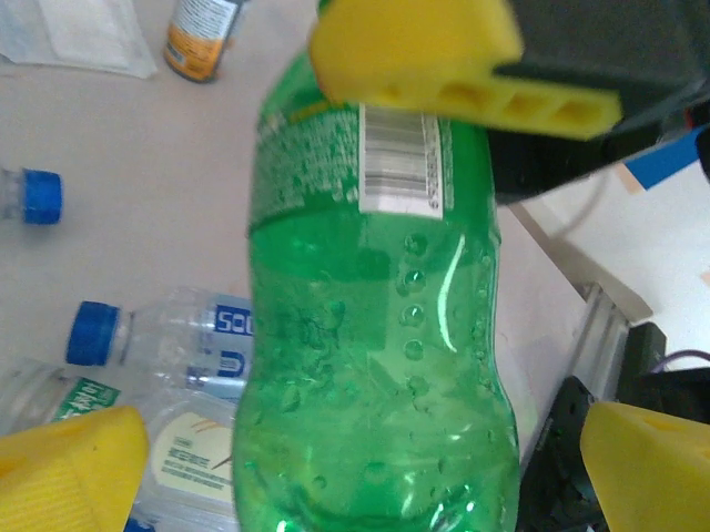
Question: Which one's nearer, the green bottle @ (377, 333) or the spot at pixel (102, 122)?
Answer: The green bottle @ (377, 333)

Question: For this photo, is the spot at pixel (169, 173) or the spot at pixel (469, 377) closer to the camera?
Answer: The spot at pixel (469, 377)

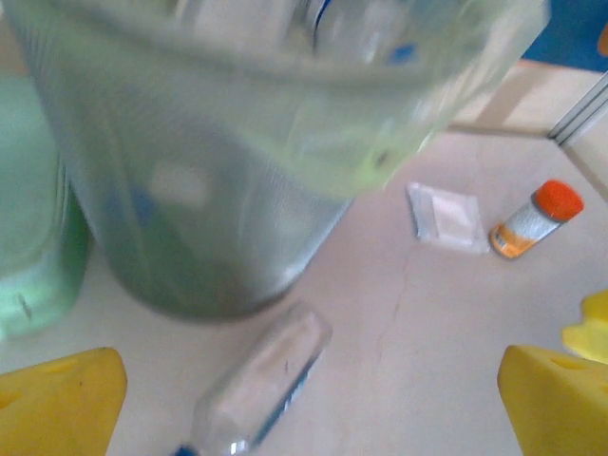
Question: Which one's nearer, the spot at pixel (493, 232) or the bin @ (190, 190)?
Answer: The bin @ (190, 190)

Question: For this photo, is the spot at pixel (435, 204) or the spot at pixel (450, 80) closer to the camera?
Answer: The spot at pixel (450, 80)

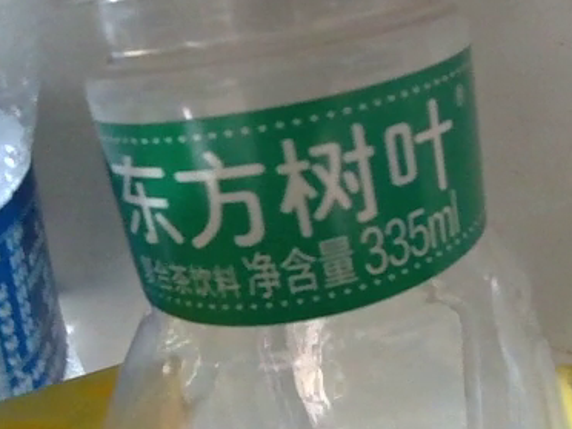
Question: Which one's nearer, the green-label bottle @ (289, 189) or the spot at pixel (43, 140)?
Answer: The green-label bottle @ (289, 189)

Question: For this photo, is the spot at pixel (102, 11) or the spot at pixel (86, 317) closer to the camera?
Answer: The spot at pixel (102, 11)

